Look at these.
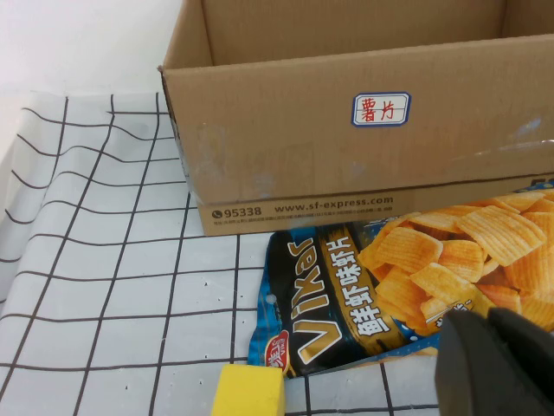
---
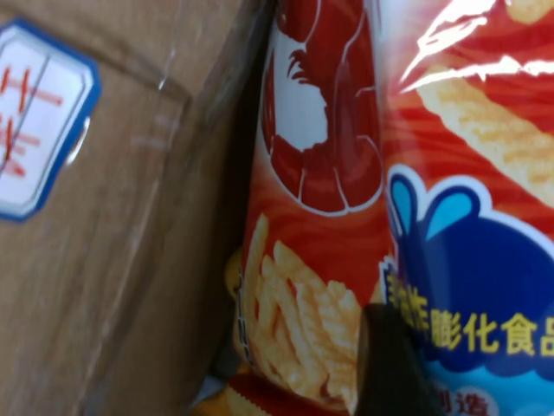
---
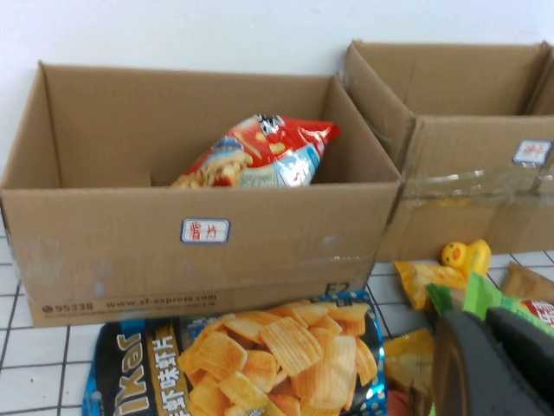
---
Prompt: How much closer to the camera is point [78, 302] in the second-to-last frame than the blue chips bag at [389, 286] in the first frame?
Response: 17.1 centimetres.

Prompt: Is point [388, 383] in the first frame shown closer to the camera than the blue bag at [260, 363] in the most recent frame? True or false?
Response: True.

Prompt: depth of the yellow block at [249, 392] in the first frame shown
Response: 29.8 centimetres.

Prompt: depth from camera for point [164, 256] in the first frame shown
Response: 43.2 centimetres.

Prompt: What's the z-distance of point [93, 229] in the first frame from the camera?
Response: 46.5 centimetres.

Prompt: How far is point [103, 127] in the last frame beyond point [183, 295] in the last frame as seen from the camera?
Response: 11.0 centimetres.

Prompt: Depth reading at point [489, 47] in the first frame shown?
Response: 33.4 centimetres.

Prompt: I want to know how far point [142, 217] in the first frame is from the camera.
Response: 47.0 centimetres.

